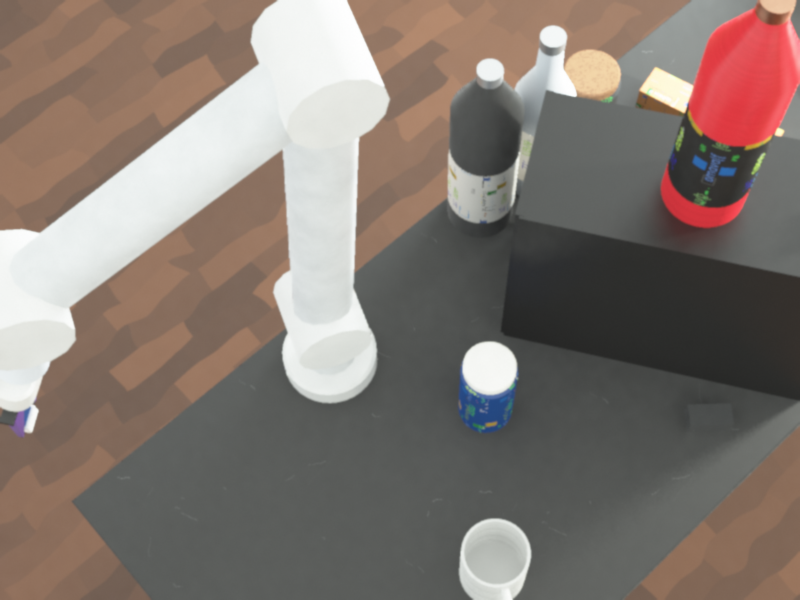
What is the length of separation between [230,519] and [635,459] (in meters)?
0.497

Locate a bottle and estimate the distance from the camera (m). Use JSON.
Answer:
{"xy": [732, 114], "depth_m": 1.094}

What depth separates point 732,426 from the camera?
1.480 metres

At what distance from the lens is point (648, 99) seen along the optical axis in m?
1.673

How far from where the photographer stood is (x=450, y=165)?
1515mm

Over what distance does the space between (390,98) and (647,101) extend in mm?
931

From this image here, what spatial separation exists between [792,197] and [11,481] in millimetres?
1493

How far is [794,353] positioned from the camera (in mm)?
1399

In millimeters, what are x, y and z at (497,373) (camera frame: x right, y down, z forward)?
(111, 84, 1381)

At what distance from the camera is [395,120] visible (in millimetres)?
2499

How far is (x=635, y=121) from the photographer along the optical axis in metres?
1.334

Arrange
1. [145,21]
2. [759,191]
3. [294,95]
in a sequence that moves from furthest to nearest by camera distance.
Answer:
1. [145,21]
2. [759,191]
3. [294,95]

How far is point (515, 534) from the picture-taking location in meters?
1.368

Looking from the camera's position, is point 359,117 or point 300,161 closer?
point 359,117

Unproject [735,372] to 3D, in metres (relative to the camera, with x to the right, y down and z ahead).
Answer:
(0.410, 0.089, 1.482)

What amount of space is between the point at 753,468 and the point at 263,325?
1.090 m

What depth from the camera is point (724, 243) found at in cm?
126.5
